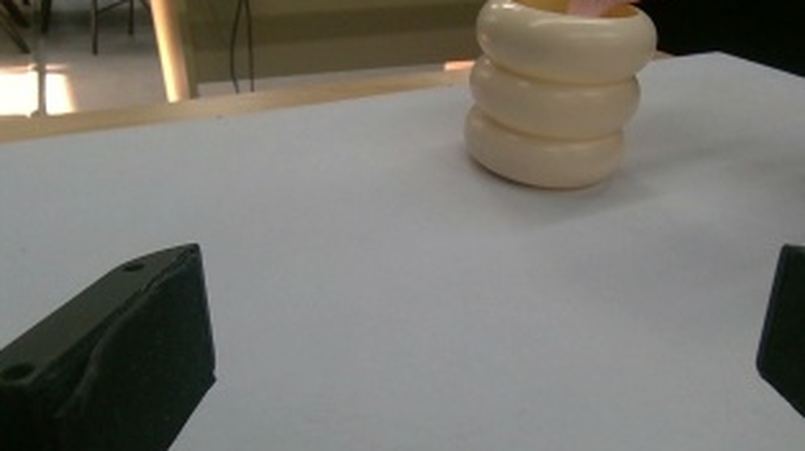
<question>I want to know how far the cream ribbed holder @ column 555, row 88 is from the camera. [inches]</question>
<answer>12.0</answer>
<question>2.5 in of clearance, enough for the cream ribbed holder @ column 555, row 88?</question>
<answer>no</answer>
